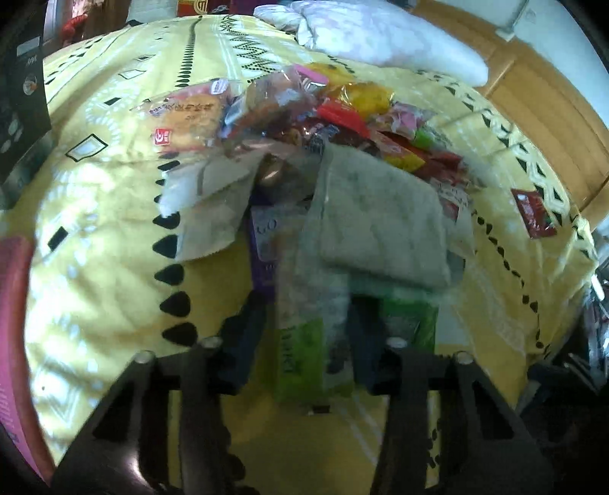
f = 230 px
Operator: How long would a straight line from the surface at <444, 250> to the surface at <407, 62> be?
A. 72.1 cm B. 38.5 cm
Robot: A
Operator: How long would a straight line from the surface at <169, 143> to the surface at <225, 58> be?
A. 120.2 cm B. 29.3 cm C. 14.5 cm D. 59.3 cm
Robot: B
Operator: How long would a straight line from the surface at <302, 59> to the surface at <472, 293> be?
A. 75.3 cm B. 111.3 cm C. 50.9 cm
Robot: C
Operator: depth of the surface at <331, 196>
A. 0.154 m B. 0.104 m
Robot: B
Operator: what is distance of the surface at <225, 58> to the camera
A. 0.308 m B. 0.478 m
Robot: A
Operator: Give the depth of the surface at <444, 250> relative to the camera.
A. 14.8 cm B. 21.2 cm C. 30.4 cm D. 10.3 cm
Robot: D
